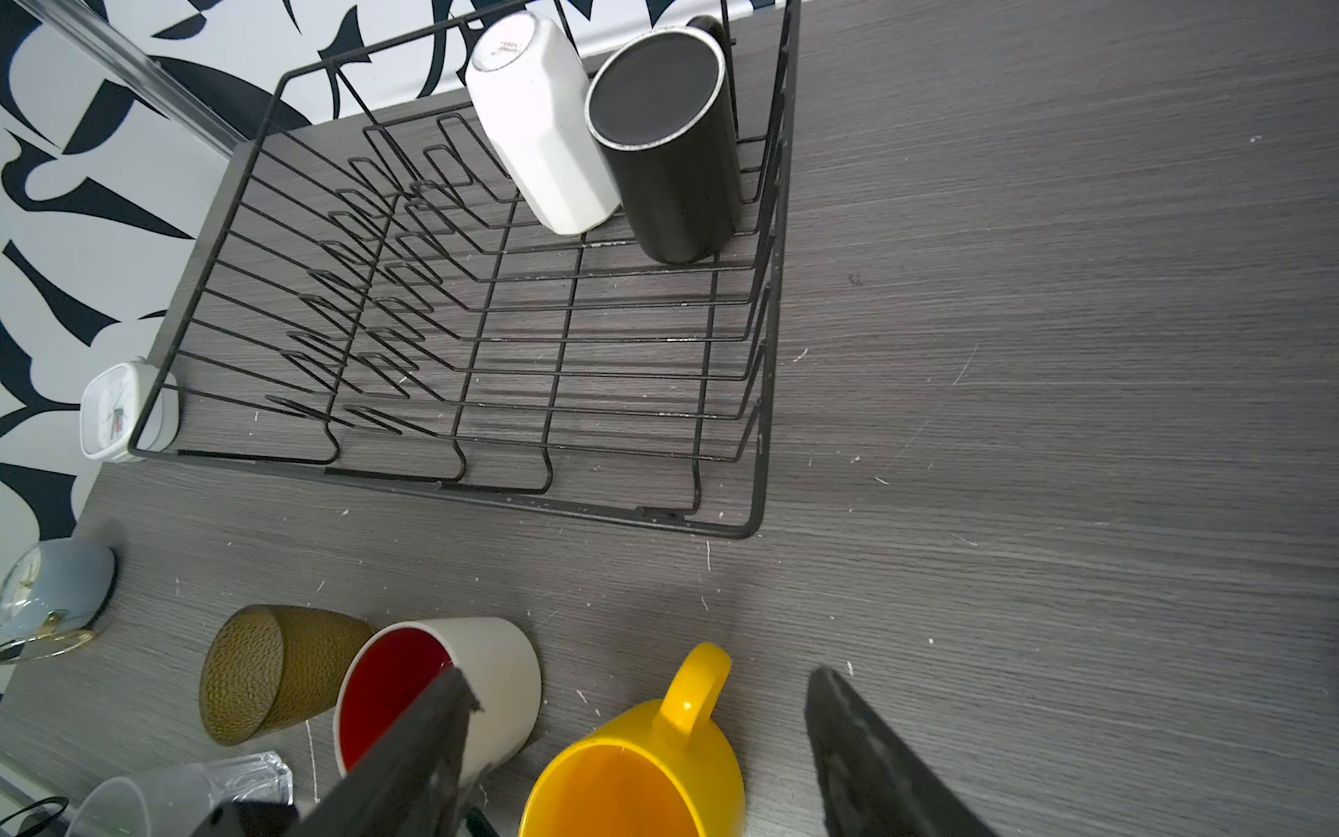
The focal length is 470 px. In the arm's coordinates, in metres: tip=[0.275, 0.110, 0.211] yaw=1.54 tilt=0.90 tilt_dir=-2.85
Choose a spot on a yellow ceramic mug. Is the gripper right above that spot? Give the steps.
Yellow ceramic mug: pixel (662, 765)
Spot straight below the gripper: (762, 641)
Offset right in the image ≈ -0.029 m
Offset up in the image ≈ -0.038 m
Image right, in the arm's axes = (cos(yaw), sin(yaw)) = (cos(1.54), sin(1.54)) = (0.031, 1.000)
Image up, in the arm's axes = (-sin(yaw), cos(yaw)) = (-1.000, 0.031)
Move = offset right × image right + offset up × image up = -0.029 × (0.031, 1.000) + (-0.038) × (-1.000, 0.031) = (0.037, -0.030) m
Target = tip + move = (0.275, 0.110) + (0.037, -0.030) = (0.312, 0.080) m
Distance to move = √(0.037² + (-0.030)²) = 0.048 m
Lined up (within 0.02 m)? 0.048 ≥ 0.02, so no
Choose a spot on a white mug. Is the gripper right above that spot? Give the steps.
White mug: pixel (527, 82)
Spot straight below the gripper: (762, 641)
Offset right in the image ≈ -0.093 m
Offset up in the image ≈ 0.294 m
Image right, in the arm's axes = (cos(yaw), sin(yaw)) = (cos(1.54), sin(1.54)) = (0.031, 1.000)
Image up, in the arm's axes = (-sin(yaw), cos(yaw)) = (-1.000, 0.031)
Move = offset right × image right + offset up × image up = -0.093 × (0.031, 1.000) + 0.294 × (-1.000, 0.031) = (-0.297, -0.084) m
Target = tip + move = (0.275, 0.110) + (-0.297, -0.084) = (-0.022, 0.026) m
Distance to move = √((-0.297)² + (-0.084)²) = 0.309 m
Lined up (within 0.02 m)? 0.309 ≥ 0.02, so no
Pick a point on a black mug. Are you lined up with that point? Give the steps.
Black mug: pixel (657, 97)
Spot straight below the gripper: (762, 641)
Offset right in the image ≈ -0.015 m
Offset up in the image ≈ 0.261 m
Image right, in the arm's axes = (cos(yaw), sin(yaw)) = (cos(1.54), sin(1.54)) = (0.031, 1.000)
Image up, in the arm's axes = (-sin(yaw), cos(yaw)) = (-1.000, 0.031)
Move = offset right × image right + offset up × image up = -0.015 × (0.031, 1.000) + 0.261 × (-1.000, 0.031) = (-0.261, -0.007) m
Target = tip + move = (0.275, 0.110) + (-0.261, -0.007) = (0.014, 0.103) m
Distance to move = √((-0.261)² + (-0.007)²) = 0.261 m
Lined up (within 0.02 m)? 0.261 ≥ 0.02, so no
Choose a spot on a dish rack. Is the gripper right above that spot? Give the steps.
Dish rack: pixel (597, 356)
Spot straight below the gripper: (762, 641)
Offset right in the image ≈ -0.106 m
Offset up in the image ≈ 0.188 m
Image right, in the arm's axes = (cos(yaw), sin(yaw)) = (cos(1.54), sin(1.54)) = (0.031, 1.000)
Image up, in the arm's axes = (-sin(yaw), cos(yaw)) = (-1.000, 0.031)
Move = offset right × image right + offset up × image up = -0.106 × (0.031, 1.000) + 0.188 × (-1.000, 0.031) = (-0.191, -0.100) m
Target = tip + move = (0.275, 0.110) + (-0.191, -0.100) = (0.084, 0.010) m
Distance to move = √((-0.191)² + (-0.100)²) = 0.216 m
Lined up (within 0.02 m)? 0.216 ≥ 0.02, so no
